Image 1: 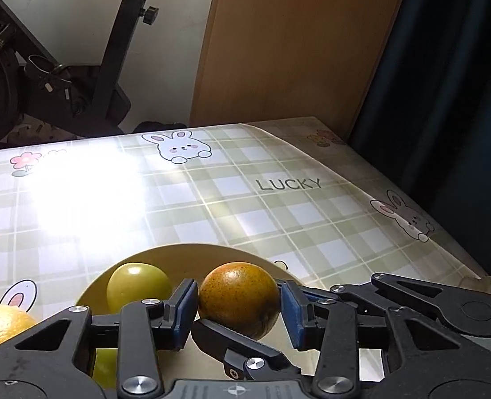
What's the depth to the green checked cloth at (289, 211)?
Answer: 35.7cm
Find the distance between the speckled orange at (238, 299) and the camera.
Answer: 13.5cm
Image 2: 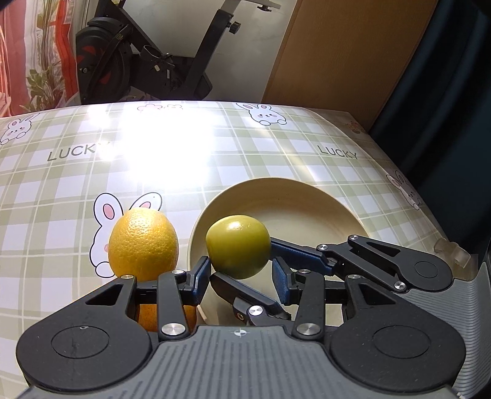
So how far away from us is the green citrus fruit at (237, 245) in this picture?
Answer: 13.4cm
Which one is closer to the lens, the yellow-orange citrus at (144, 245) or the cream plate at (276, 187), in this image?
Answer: the yellow-orange citrus
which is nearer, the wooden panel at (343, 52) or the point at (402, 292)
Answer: the point at (402, 292)
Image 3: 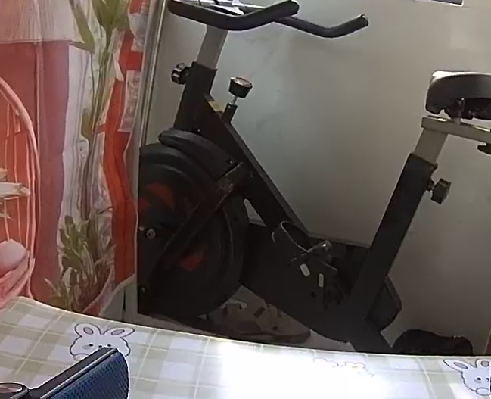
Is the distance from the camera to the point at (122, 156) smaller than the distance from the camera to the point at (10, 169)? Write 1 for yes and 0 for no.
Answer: 0
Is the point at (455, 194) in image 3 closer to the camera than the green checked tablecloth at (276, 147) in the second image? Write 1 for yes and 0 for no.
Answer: 0
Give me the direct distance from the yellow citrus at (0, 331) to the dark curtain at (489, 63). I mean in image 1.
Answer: 59.1cm
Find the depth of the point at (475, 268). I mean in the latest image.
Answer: 146.5cm
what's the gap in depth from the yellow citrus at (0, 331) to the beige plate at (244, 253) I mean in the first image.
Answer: 12.4cm
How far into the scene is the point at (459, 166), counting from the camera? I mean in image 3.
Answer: 143.0cm
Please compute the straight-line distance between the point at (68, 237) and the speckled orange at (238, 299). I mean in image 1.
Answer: 19.8cm
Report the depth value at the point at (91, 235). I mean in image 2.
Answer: 17.9cm
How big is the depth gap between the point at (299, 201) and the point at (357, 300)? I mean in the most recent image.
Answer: 35.1cm
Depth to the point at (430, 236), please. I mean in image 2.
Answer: 29.7cm
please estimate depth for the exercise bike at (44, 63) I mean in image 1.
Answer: 66.2cm
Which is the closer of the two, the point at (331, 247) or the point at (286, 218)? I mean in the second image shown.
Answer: the point at (331, 247)
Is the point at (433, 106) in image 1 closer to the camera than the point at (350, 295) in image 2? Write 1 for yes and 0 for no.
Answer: 0
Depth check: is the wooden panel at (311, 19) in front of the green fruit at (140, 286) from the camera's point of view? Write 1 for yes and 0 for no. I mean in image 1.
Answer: 0
